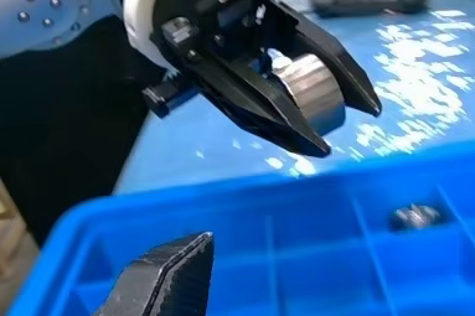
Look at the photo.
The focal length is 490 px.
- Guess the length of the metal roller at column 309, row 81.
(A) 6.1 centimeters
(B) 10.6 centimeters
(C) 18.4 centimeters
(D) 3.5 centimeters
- D
